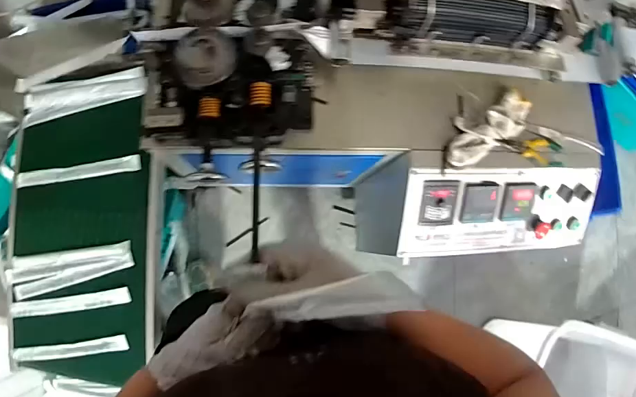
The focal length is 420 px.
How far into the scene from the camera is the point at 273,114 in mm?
641

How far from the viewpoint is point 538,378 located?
12.94 inches

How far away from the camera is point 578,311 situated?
4.324 feet

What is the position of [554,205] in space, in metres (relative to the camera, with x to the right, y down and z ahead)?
(0.475, 0.024, 0.746)

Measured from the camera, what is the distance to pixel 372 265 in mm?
1199

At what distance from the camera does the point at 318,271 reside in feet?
1.119

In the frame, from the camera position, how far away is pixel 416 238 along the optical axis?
0.739m

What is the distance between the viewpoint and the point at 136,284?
73.6cm

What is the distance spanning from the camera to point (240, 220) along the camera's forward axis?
48.43 inches

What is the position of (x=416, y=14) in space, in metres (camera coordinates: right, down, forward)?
(0.152, -0.263, 0.566)

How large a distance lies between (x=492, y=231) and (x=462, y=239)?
6.5cm

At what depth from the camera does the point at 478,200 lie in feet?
2.369

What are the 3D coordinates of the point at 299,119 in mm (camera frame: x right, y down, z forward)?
(-28, -125, 658)
